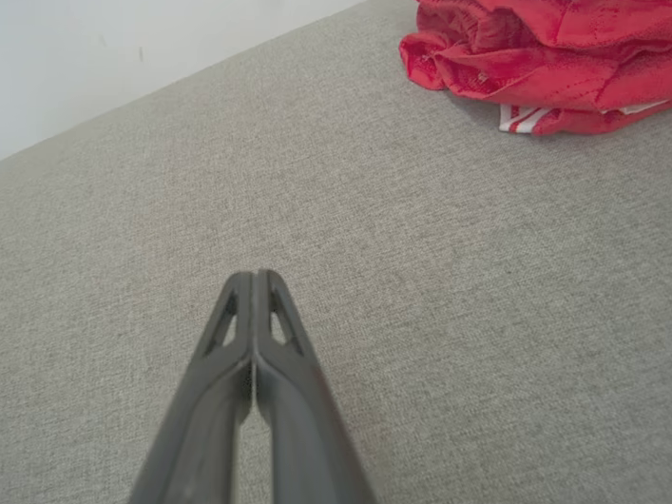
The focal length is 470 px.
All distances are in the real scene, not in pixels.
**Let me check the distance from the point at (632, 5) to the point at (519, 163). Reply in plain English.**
The distance of the point at (632, 5) from the point at (519, 163) is about 6.7 cm.

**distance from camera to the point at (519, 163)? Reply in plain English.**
Along the camera's viewing axis, the point at (519, 163) is 21.5 cm out.

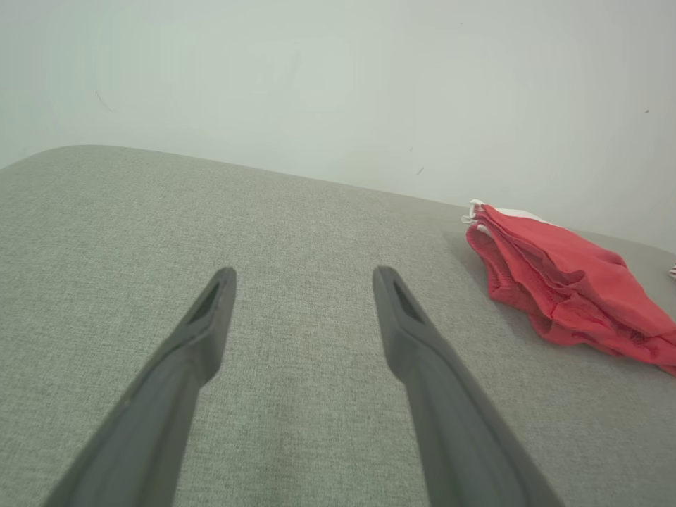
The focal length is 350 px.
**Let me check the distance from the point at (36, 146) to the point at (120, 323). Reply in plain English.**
The distance of the point at (36, 146) from the point at (120, 323) is about 61.7 cm.

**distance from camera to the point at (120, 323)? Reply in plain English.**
Along the camera's viewing axis, the point at (120, 323) is 20.0 cm out.

